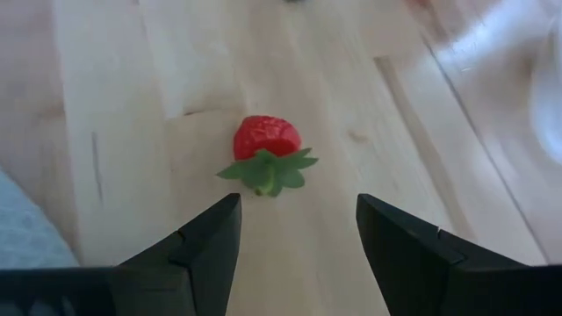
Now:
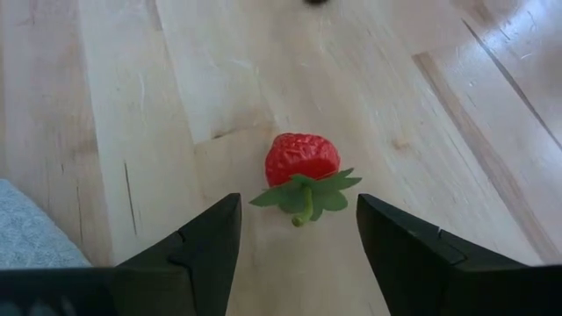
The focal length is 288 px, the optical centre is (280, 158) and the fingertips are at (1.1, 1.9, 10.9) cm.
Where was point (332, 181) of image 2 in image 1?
[292, 159]
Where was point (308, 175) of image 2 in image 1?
[271, 152]
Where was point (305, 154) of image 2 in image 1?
[269, 134]
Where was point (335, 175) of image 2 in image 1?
[294, 153]
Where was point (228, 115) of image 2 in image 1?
[200, 95]
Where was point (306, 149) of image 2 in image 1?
[271, 130]
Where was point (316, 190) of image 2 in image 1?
[278, 168]
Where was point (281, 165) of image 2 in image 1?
[247, 142]
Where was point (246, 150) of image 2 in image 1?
[215, 128]
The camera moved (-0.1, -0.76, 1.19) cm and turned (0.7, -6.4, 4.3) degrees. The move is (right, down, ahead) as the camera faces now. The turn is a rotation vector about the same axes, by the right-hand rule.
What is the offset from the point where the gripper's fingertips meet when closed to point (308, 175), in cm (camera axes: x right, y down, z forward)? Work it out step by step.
In image 1: (271, 152)
Lens distortion: small
Without the rotation = (271, 152) rotated by (-0.7, 6.4, -4.3) degrees = (303, 155)
Shift in y = 155 − 175 = -20 px
Pixels from centre = 155 − 158 = -3 px
Depth = (focal length × move down − pixels from centre × move ahead) / shift = (288 × (-0.76) − (-3) × 1.19) / (-20) = (-218.88 − (-3.57)) / (-20) = -215.31 / (-20) = 10.8 cm
Right of the camera = (x − centre x) × depth / focal length = (308 − 280) × 10.8 / 288 = 1.1 cm
Down from the camera = (y − centre y) × depth / focal length = (175 − 158) × 10.8 / 288 = 0.6 cm
Offset = (right, down, depth) − fingertips = (1.1, 0.6, 10.8) − (1.1, 1.9, 10.9) = (0.0, -1.3, -0.1) cm
Between the fingers? maybe
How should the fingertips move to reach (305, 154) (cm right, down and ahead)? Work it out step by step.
In image 1: (269, 134)
Lens distortion: small
Without the rotation = (269, 134) rotated by (-0.7, 6.4, -4.3) degrees = (300, 137)
Shift in y = 137 − 154 = -17 px
Pixels from centre = 137 − 158 = -21 px
Depth = (focal length × move down − pixels from centre × move ahead) / shift = (288 × (-0.76) − (-21) × 1.19) / (-17) = (-218.88 − (-24.99)) / (-17) = -193.89 / (-17) = 11.4 cm
Right of the camera = (x − centre x) × depth / focal length = (305 − 280) × 11.4 / 288 = 1.0 cm
Down from the camera = (y − centre y) × depth / focal length = (154 − 158) × 11.4 / 288 = -0.2 cm
Offset = (right, down, depth) − fingertips = (1.0, -0.2, 11.4) − (1.1, 1.9, 10.9) = (-0.1, -2.1, 0.5) cm
Between the fingers? maybe
